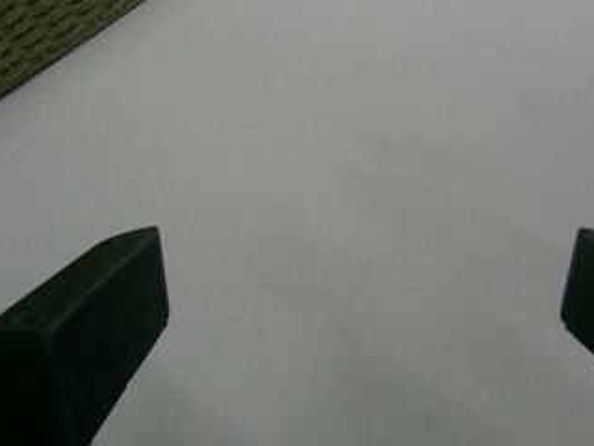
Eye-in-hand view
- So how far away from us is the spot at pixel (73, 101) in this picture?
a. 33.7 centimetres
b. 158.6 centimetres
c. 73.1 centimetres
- a
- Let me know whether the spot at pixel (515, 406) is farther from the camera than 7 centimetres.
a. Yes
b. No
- a
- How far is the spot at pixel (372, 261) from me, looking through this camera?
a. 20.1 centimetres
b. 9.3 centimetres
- a
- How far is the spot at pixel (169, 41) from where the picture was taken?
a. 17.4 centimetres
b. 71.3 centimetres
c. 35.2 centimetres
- c
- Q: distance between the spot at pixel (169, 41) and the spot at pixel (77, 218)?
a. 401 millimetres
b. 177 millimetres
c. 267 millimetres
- b
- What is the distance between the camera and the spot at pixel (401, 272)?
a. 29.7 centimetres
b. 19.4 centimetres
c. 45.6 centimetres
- b
